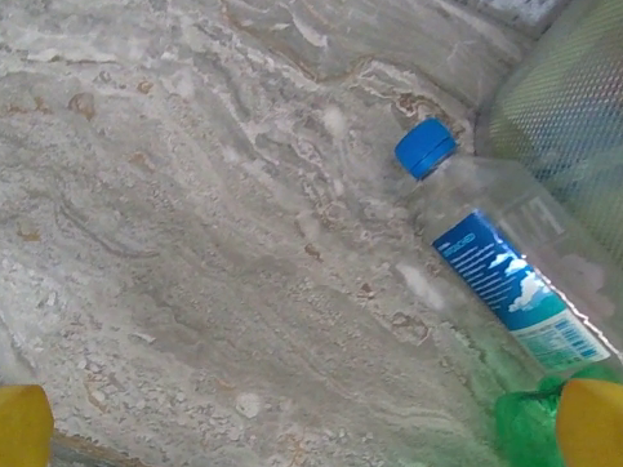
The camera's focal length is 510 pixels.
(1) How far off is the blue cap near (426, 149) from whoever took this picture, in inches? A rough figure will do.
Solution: The depth is 11 in.
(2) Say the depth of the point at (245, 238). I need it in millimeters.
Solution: I'd estimate 252 mm.
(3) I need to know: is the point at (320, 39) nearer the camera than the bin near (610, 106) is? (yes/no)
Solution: no
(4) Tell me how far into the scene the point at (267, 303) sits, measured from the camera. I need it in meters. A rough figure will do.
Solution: The camera is 0.24 m from the point at (267, 303).
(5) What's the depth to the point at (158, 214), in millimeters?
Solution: That's 240 mm.
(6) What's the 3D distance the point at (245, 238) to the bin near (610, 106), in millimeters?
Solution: Around 188 mm.
